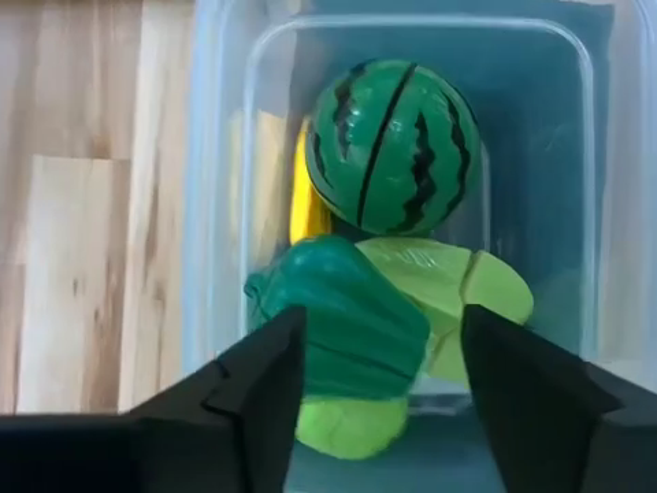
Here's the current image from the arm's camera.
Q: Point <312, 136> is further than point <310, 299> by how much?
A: 3.1 cm
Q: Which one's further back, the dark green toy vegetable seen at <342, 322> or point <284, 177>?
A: point <284, 177>
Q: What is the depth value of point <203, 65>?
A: 20.8 cm
